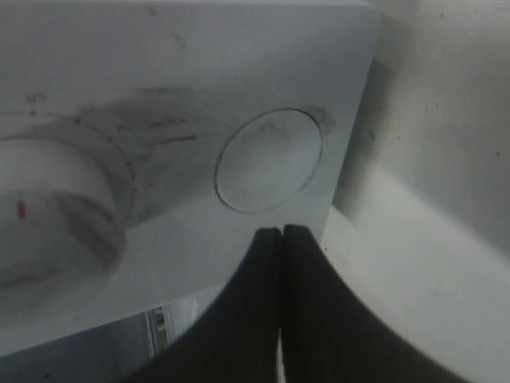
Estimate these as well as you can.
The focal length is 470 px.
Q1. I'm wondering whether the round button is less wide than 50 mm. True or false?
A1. True

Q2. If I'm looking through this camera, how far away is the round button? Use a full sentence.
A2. The distance from the camera to the round button is 142 mm.

